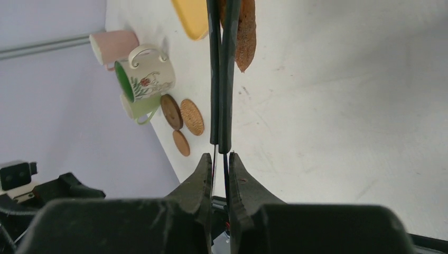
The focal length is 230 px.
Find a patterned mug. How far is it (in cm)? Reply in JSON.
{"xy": [145, 71], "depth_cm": 51.6}
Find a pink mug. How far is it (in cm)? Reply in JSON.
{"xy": [114, 43], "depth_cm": 61.2}
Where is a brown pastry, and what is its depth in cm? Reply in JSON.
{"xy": [246, 35], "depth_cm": 14.7}
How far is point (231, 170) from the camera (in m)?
0.11
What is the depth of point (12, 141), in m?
0.72
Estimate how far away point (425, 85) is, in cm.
19.4
